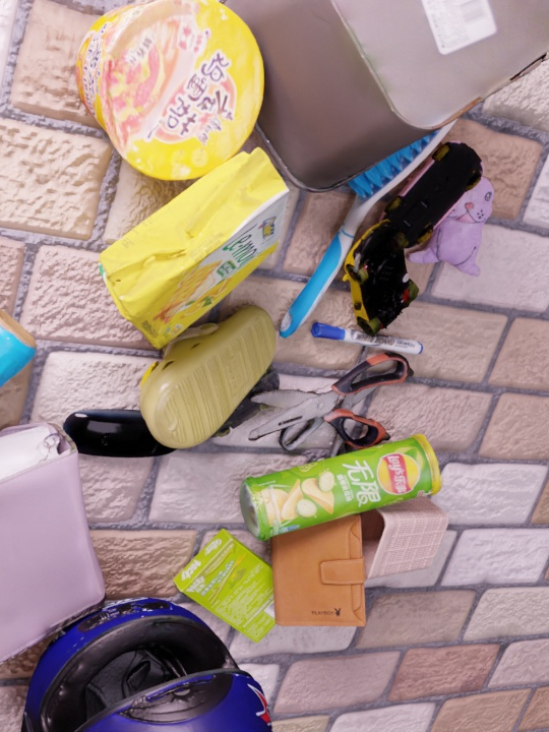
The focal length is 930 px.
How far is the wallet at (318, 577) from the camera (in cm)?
107.2
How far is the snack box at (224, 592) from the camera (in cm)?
109.6
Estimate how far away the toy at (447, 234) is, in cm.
99.5
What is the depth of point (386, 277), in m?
0.94
